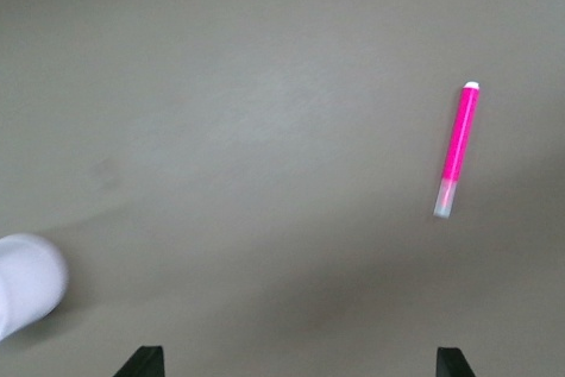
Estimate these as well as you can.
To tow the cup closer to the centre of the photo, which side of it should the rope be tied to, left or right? Right.
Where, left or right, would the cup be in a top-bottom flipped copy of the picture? Left.
